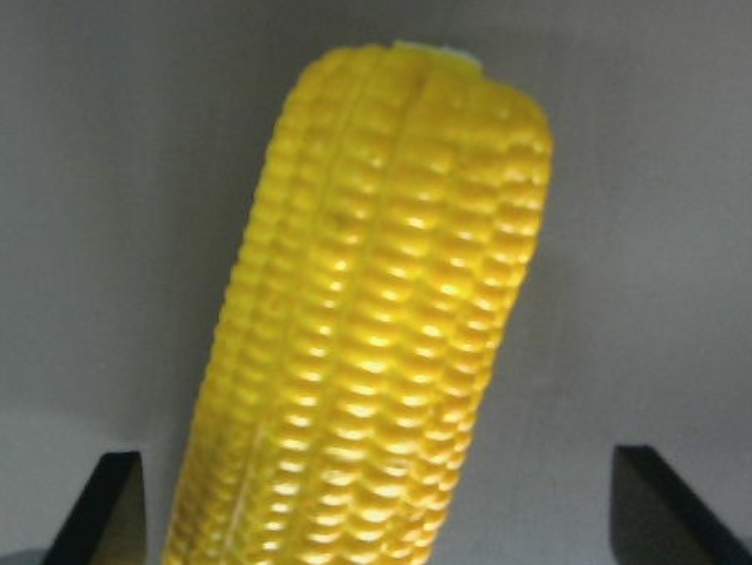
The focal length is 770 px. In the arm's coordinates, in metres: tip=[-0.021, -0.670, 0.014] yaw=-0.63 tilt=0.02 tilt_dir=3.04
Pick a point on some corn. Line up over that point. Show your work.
Corn: at (393, 231)
Spot straight below the gripper: (370, 466)
Gap right in the picture ~ 0.002 m
Gap up in the picture ~ 0.057 m
Picture right, in the arm's axes = (cos(yaw), sin(yaw)) = (cos(-0.63), sin(-0.63)) = (0.808, -0.589)
Picture up, in the arm's axes = (-sin(yaw), cos(yaw)) = (0.589, 0.808)
Move = gap right * picture right + gap up * picture up = 0.002 * (0.808, -0.589) + 0.057 * (0.589, 0.808) = (0.035, 0.045) m
Target = tip + move = (-0.021, -0.670) + (0.035, 0.045) = (0.014, -0.625) m
Length of the move = sqrt(0.035**2 + 0.045**2) = 0.057 m
Lined up before moving (within 0.02 m)? 0.057 >= 0.02, so no
